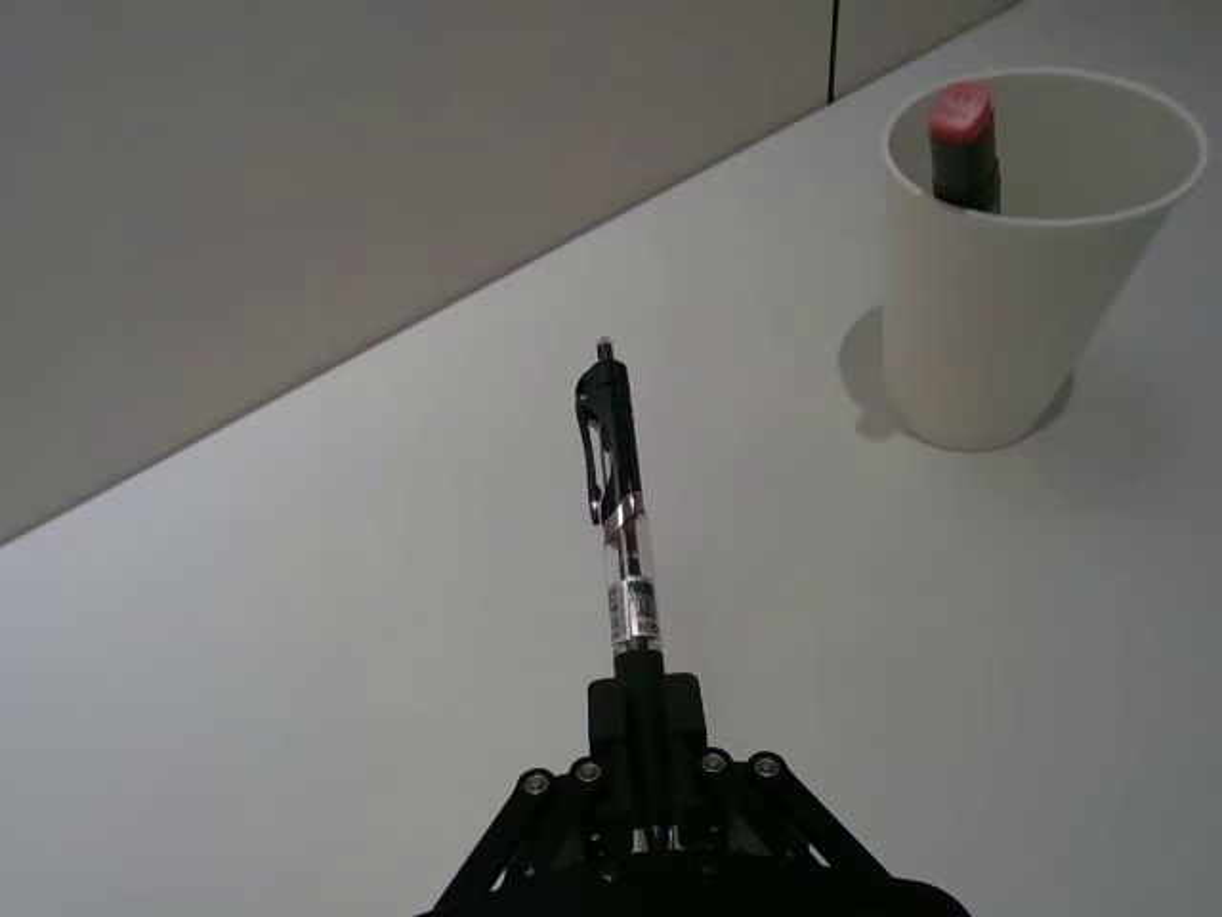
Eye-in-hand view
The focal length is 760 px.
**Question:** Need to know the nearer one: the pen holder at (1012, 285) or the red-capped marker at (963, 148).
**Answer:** the red-capped marker

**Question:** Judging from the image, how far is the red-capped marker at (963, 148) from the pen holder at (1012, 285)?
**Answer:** 50 millimeters

